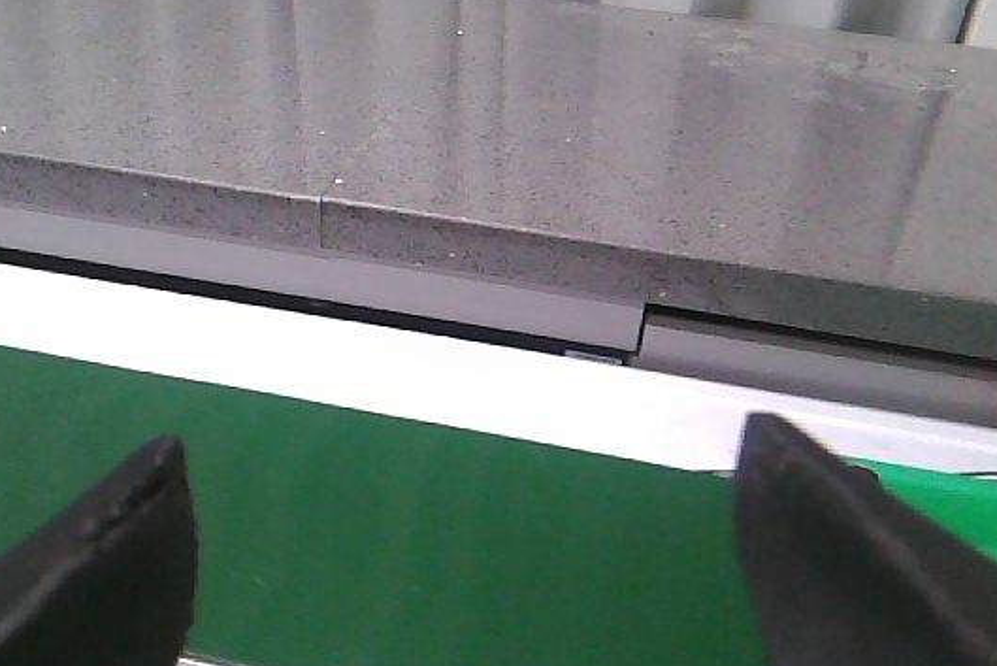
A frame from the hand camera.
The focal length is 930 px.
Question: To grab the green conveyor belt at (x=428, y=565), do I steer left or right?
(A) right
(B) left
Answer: B

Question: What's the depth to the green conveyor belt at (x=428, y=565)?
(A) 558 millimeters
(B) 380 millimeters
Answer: B

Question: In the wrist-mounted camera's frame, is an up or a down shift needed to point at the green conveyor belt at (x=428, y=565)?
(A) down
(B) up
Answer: A

